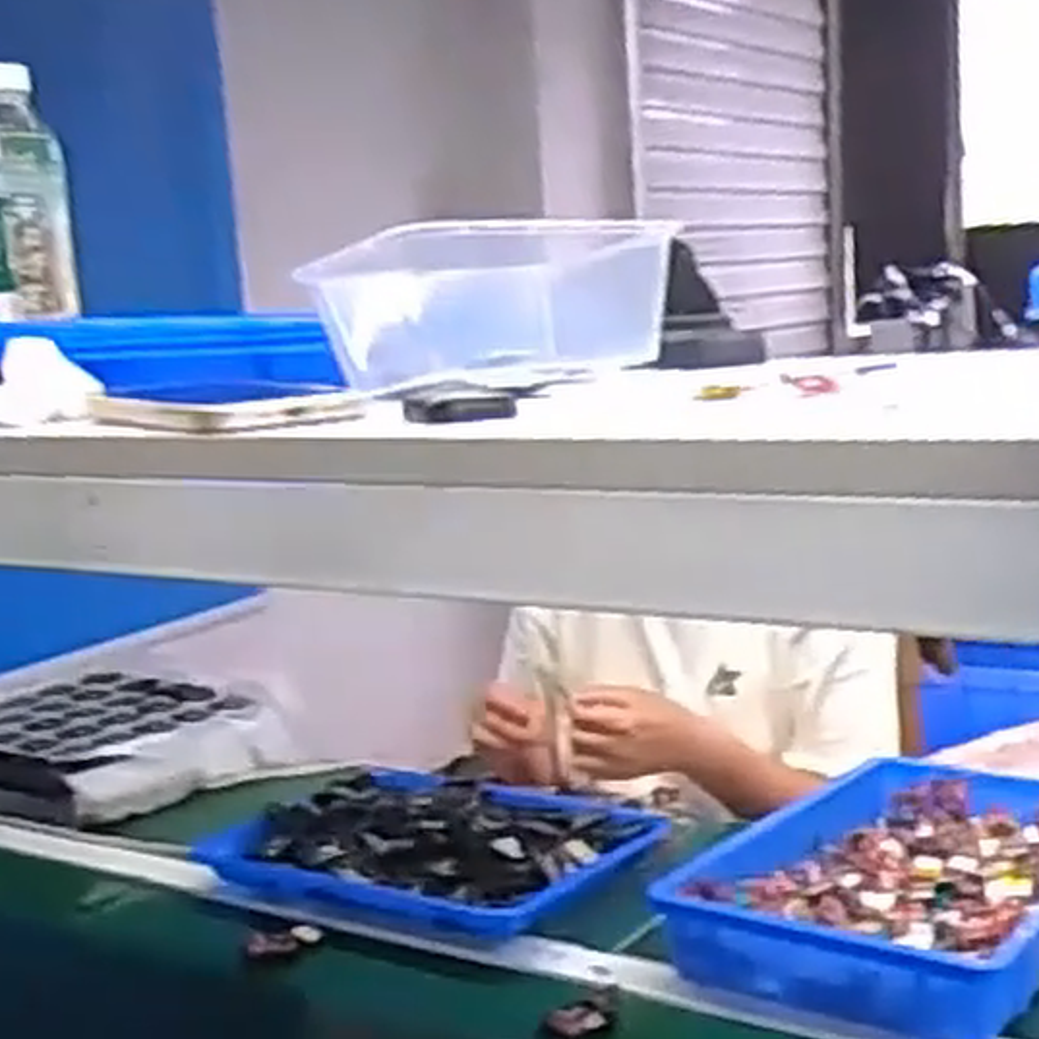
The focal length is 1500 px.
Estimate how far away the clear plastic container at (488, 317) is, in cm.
70.1
